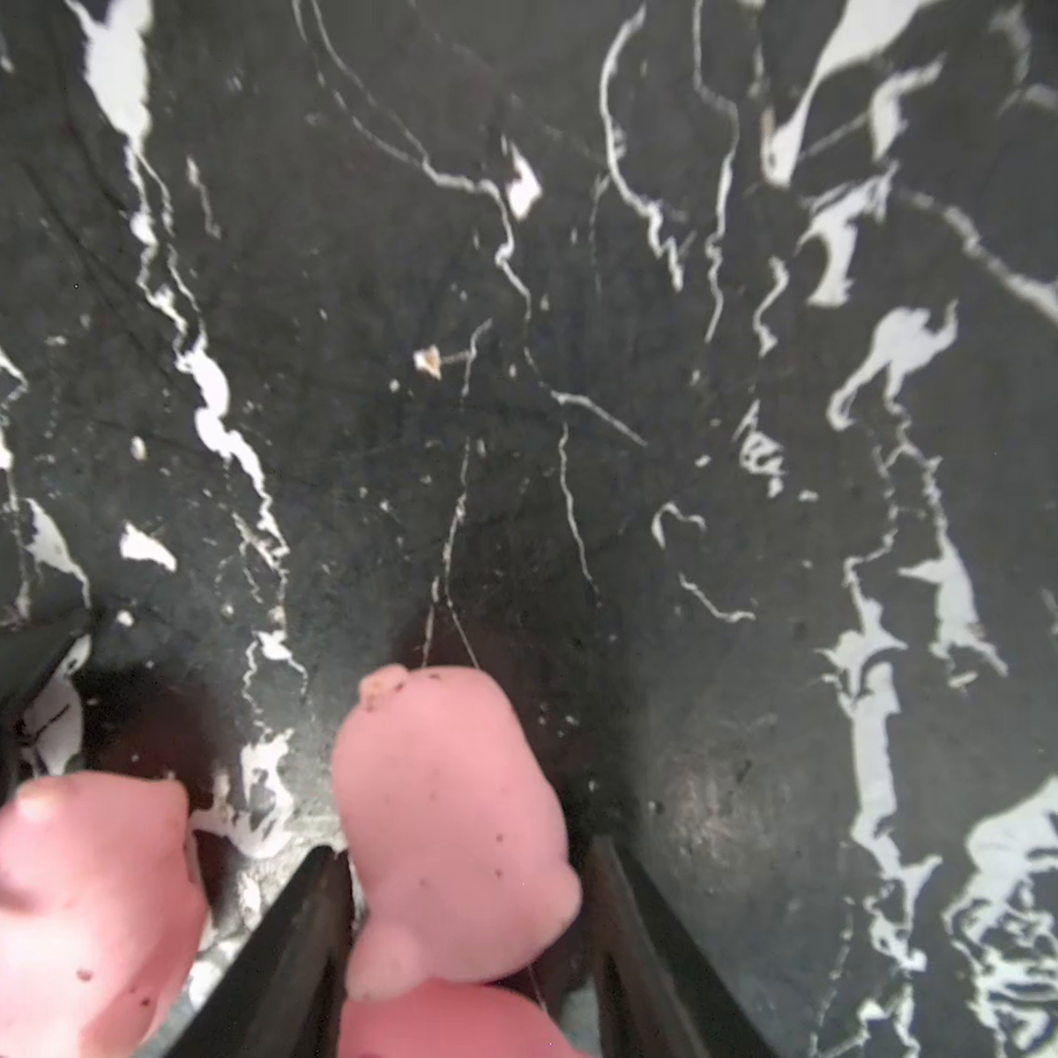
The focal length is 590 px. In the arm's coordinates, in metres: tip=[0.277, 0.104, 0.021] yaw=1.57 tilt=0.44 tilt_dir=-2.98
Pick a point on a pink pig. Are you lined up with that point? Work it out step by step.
Pink pig: at (440, 787)
Where the gripper would land: (475, 873)
Error right in the picture ≈ -0.004 m
Error up in the picture ≈ 0.018 m
Picture right, in the arm's axes = (cos(yaw), sin(yaw)) = (cos(1.57), sin(1.57)) = (0.001, 1.000)
Picture up, in the arm's axes = (-sin(yaw), cos(yaw)) = (-1.000, 0.001)
Move = error right · picture right + error up · picture up = -0.004 · (0.001, 1.000) + 0.018 · (-1.000, 0.001) = (-0.018, -0.004) m
Goal = tip + move = (0.277, 0.104) + (-0.018, -0.004) = (0.259, 0.100) m
Distance to move = √((-0.018)² + (-0.004)²) = 0.018 m
Lined up (within 0.02 m)? 0.018 < 0.02, so yes
